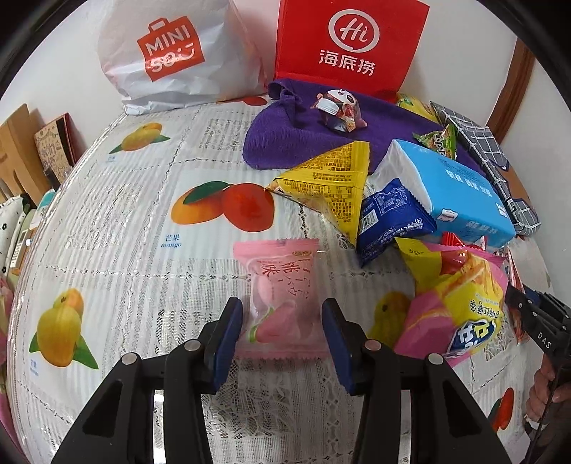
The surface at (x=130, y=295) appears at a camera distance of 12 centimetres.
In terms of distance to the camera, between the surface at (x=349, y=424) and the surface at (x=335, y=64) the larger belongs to the surface at (x=335, y=64).
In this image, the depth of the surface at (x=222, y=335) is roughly 8 centimetres.
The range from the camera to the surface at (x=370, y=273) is 15 centimetres.
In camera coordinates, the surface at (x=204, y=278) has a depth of 13 centimetres.
